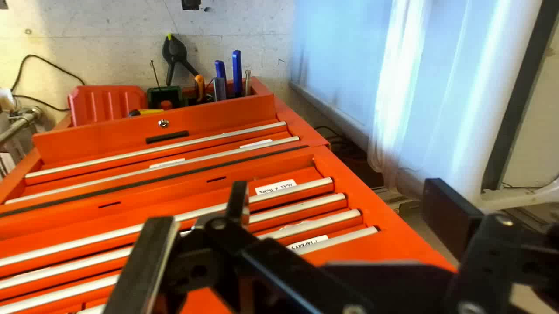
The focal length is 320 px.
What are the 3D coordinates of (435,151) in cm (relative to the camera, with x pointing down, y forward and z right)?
(-1.1, 49.5, 23.8)

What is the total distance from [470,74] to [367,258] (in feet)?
0.91

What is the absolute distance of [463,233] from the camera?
0.13 metres

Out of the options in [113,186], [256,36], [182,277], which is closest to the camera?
[182,277]

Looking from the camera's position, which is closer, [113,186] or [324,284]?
[324,284]

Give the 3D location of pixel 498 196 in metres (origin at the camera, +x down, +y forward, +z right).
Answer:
(0.056, 0.480, 0.324)

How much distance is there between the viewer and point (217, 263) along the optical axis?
0.375 feet

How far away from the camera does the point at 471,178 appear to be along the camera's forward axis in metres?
0.45

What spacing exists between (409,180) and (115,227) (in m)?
0.49

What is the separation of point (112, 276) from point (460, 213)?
1.368ft

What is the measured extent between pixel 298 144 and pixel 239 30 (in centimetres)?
69.0

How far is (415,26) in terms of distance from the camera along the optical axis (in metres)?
0.50

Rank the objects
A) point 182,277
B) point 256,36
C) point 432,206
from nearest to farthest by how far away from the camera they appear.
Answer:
point 182,277 → point 432,206 → point 256,36

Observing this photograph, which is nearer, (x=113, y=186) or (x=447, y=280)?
(x=447, y=280)

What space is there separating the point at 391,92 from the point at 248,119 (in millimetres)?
371

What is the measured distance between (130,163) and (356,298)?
0.72 meters

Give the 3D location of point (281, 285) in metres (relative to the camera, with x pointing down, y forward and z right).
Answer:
(0.031, 0.078, 0.000)

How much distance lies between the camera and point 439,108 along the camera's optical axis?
18.91 inches

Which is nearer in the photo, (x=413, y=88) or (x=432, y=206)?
(x=432, y=206)

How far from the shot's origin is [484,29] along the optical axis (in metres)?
0.40

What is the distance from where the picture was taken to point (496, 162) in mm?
465

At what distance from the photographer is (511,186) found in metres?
0.49

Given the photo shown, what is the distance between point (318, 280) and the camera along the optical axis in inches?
2.98
